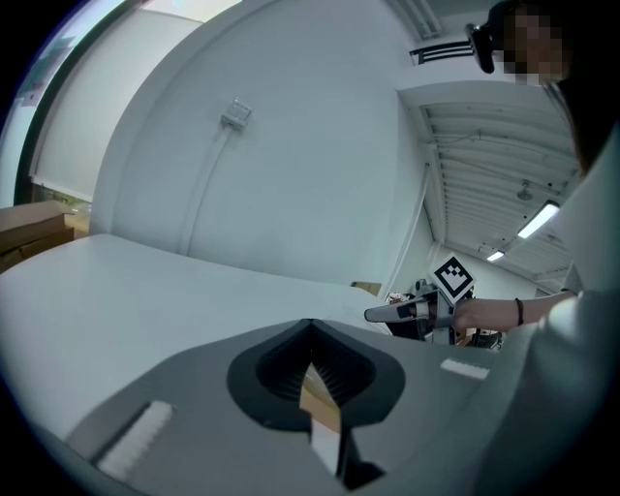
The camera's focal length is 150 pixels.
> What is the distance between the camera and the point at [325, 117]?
22.0 inches
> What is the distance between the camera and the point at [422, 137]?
45.9 inches
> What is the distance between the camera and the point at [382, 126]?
31.3 inches
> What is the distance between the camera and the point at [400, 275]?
99.6 inches
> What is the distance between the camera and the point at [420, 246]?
114.1 inches
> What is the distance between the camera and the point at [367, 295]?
28.2 inches
